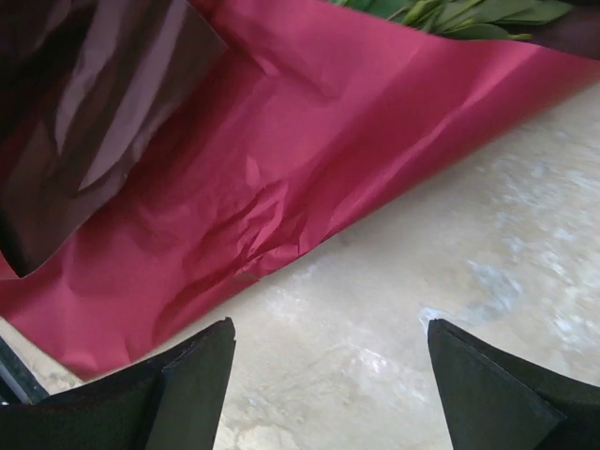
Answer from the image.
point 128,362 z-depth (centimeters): 29
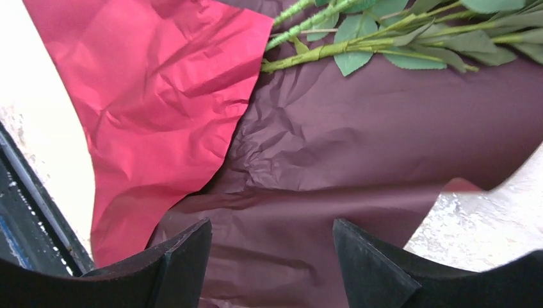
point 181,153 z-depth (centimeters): 27
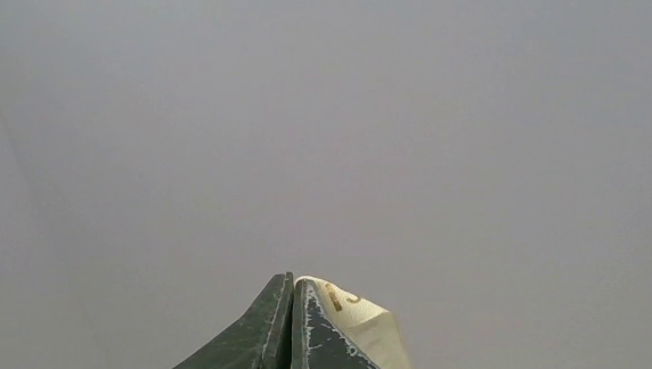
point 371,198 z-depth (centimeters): 45
